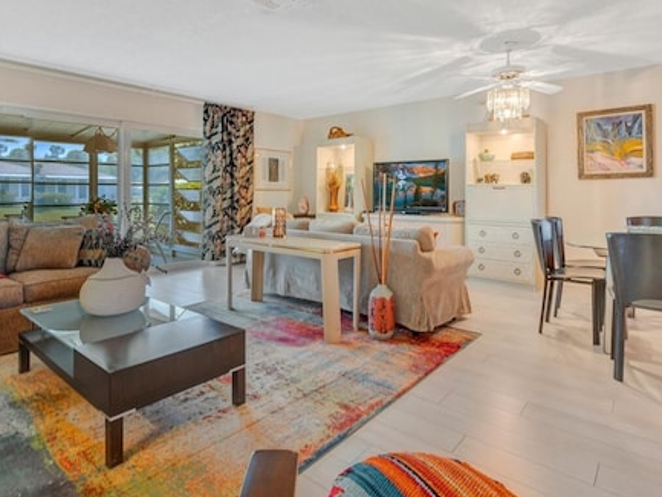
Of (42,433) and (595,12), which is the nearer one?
(42,433)

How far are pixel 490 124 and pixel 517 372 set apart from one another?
11.7ft

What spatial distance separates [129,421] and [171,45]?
129 inches

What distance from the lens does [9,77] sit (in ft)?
13.9

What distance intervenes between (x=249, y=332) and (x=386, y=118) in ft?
14.9

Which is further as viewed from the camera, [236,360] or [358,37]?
[358,37]

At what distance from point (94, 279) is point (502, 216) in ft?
15.1

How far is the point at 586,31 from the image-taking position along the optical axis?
11.6 ft

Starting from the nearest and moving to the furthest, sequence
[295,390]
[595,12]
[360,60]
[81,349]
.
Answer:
[81,349]
[295,390]
[595,12]
[360,60]

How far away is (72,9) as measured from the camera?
2977 mm

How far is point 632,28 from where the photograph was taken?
349 centimetres

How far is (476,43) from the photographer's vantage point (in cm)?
374

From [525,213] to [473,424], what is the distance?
12.0ft

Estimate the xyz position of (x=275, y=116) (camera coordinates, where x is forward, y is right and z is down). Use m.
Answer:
(7.13, -0.98, -2.31)

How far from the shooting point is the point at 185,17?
3165 mm

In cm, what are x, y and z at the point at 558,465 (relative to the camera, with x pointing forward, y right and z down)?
(182, 93, 88)

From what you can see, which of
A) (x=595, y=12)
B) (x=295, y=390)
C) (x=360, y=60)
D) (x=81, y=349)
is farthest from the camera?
(x=360, y=60)

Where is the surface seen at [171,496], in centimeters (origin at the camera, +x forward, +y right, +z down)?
(157, -59, 90)

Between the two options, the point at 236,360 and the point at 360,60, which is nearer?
the point at 236,360

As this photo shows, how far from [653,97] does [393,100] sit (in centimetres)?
303

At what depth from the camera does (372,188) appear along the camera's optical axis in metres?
6.75

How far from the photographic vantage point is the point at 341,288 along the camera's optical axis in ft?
12.2

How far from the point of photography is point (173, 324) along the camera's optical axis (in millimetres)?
2256
